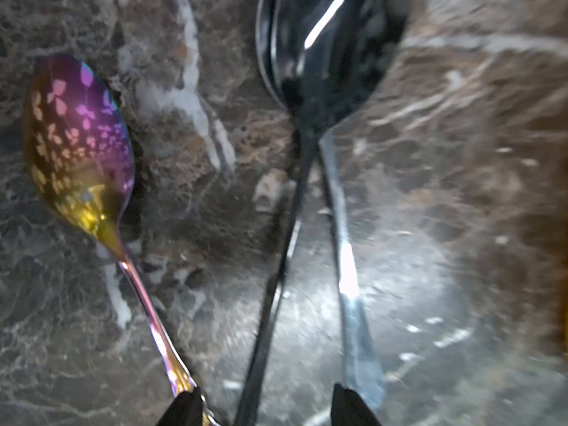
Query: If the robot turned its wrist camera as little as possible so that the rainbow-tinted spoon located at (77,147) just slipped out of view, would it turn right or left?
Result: Right.
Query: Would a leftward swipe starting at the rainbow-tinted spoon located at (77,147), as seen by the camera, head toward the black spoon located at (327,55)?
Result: No.
